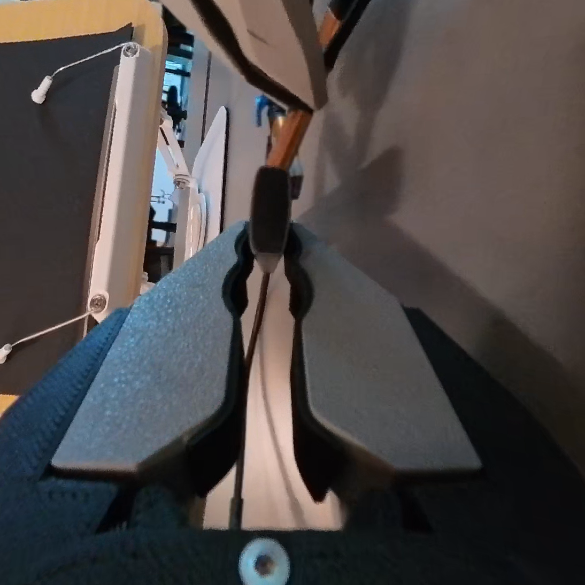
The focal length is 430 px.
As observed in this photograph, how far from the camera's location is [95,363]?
80mm

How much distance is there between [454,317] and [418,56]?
0.087 metres

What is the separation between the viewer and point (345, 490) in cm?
7.6

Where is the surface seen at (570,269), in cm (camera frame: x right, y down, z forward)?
(5.6, -0.5, 9.1)

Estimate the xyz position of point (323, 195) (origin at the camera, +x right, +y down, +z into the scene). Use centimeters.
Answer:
(1.3, -4.5, 19.6)

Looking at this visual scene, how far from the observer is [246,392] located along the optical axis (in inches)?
10.55

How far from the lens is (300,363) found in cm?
8.3

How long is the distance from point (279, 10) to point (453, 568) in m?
0.114

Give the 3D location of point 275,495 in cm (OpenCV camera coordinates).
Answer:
(-0.9, 9.9, 21.9)

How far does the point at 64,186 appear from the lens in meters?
0.311

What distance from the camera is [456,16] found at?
0.124m

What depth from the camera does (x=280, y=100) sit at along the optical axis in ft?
0.431

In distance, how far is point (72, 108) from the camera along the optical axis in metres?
0.321

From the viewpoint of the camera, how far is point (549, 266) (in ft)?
0.311
